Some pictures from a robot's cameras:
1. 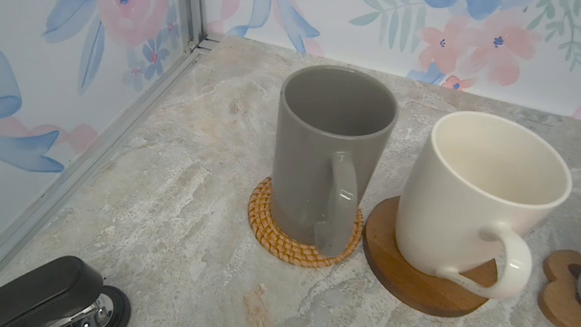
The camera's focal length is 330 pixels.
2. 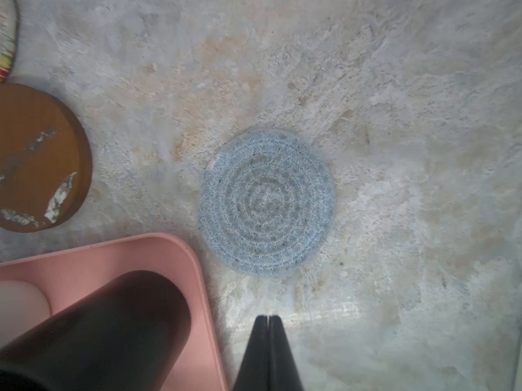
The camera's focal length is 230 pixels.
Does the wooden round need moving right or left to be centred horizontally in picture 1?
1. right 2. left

2

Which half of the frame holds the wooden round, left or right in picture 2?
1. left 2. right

1

